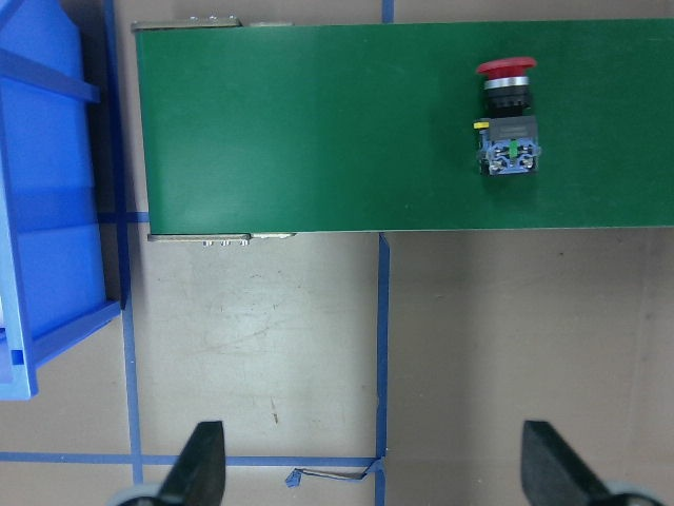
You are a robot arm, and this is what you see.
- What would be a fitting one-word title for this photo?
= Workstation
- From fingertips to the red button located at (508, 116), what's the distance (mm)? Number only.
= 261
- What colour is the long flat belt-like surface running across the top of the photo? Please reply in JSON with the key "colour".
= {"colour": "green"}
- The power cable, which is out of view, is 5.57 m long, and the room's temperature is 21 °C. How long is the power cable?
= The power cable is 5.57 m long.
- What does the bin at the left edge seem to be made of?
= It seems to be made of plastic.
